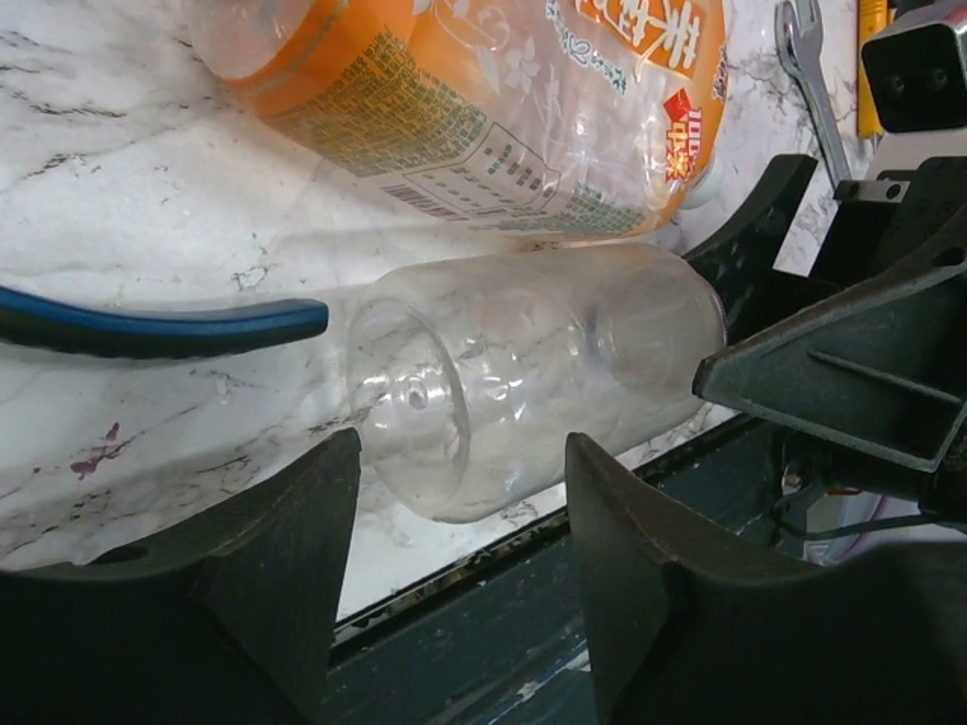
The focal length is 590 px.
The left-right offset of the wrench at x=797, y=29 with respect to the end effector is 18.9 centimetres to the right.
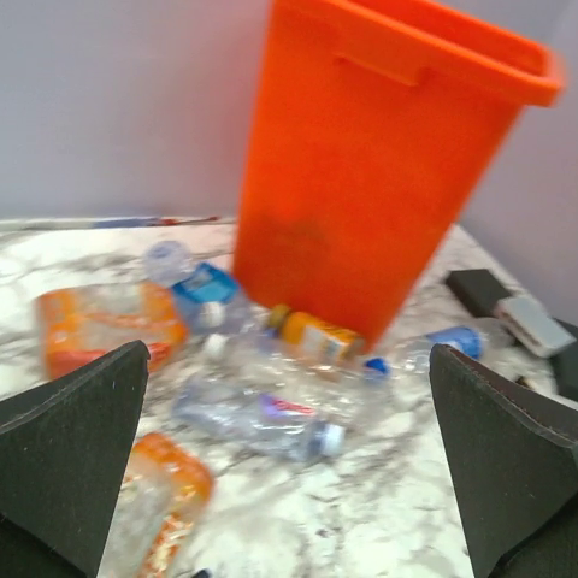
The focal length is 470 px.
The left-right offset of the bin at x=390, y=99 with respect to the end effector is 8.1 centimetres to the right.
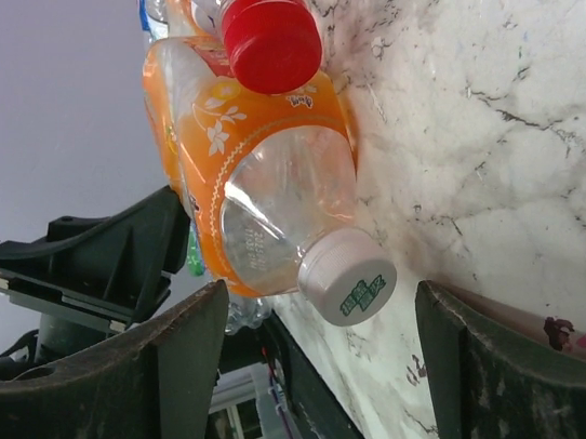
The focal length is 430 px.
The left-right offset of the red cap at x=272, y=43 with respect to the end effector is 1.4 centimetres to the left.
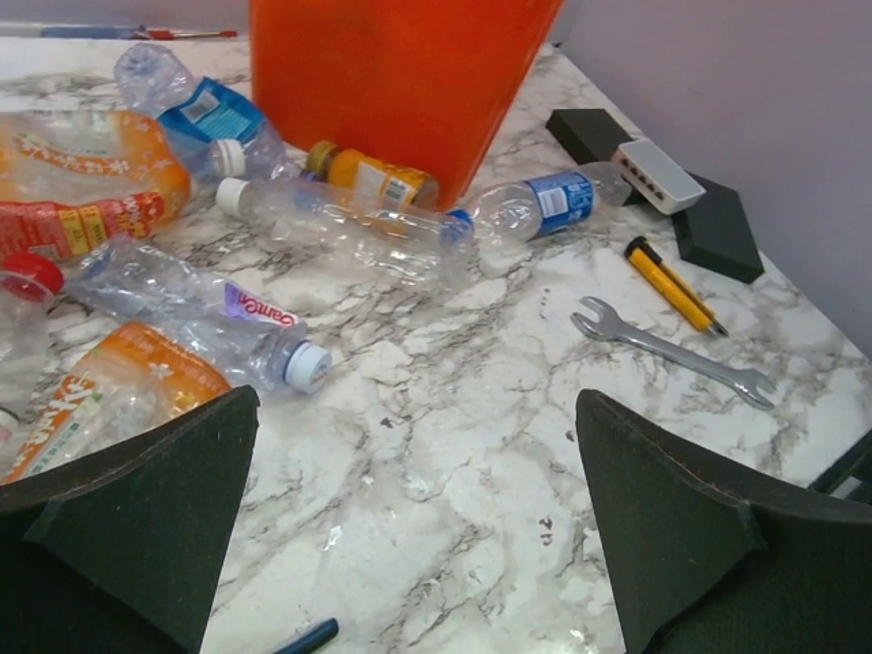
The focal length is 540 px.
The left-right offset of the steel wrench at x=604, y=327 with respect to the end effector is 16.4 centimetres to the right.
